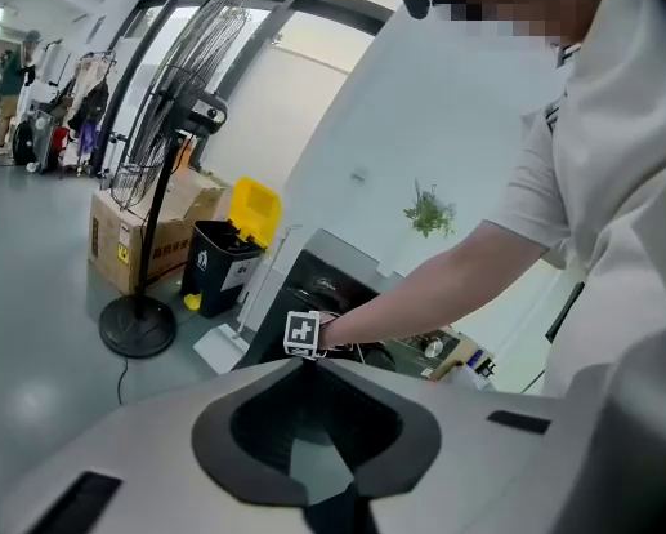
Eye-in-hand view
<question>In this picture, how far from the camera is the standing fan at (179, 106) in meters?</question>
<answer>about 0.363 m</answer>
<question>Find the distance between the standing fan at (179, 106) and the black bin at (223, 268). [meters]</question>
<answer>about 0.759 m</answer>
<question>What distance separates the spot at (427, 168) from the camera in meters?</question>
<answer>about 1.073 m</answer>
